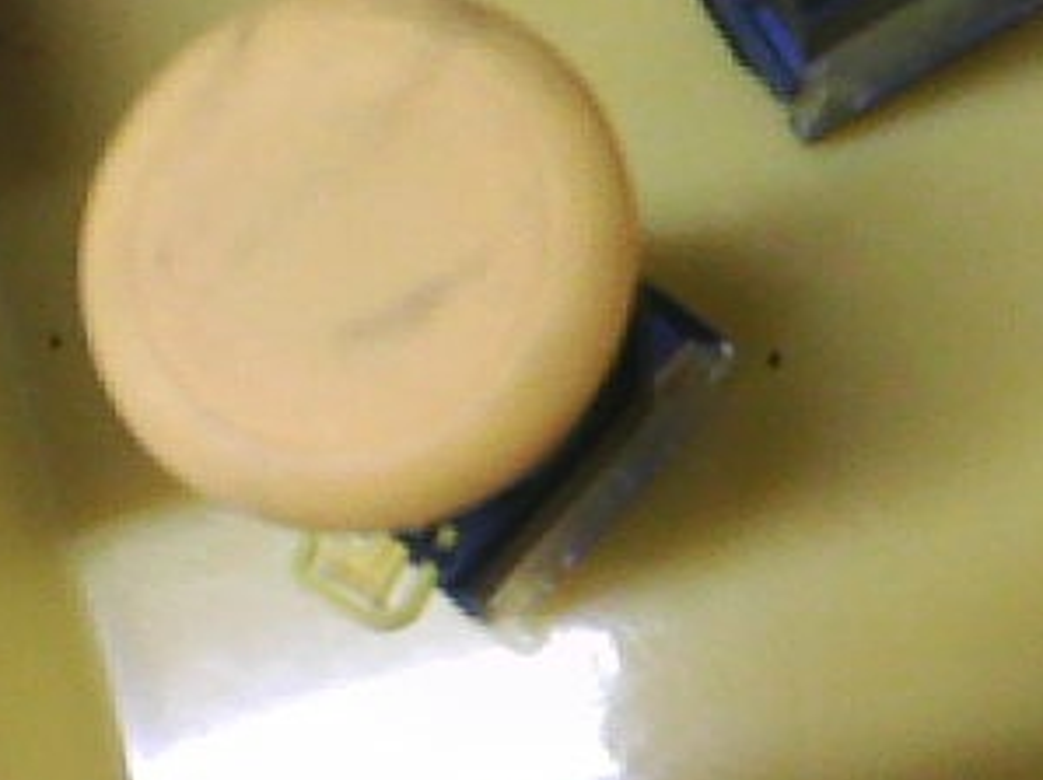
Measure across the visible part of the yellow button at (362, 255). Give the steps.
Physical size ≈ 3.8 cm
Endpoints: (82, 255), (638, 255)
Size in pixels = 638 - 82 = 556 px
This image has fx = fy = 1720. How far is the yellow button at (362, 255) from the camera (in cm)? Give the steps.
Depth = focal length × physical size / size in pixels = 1720 × 3.8 / 556 = 11.8 cm
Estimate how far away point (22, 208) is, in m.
0.20
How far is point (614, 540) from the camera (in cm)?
18.5
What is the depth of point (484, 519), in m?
0.15
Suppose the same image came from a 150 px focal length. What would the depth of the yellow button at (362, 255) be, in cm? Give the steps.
Depth = focal length × physical size / size in pixels = 150 × 3.8 / 556 = 1.0 cm
